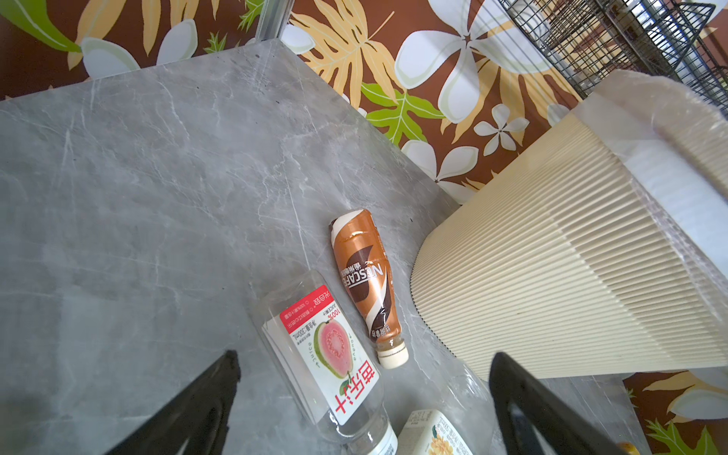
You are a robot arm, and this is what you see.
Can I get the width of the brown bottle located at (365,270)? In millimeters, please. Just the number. 47
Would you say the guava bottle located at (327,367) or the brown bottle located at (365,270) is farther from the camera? brown bottle
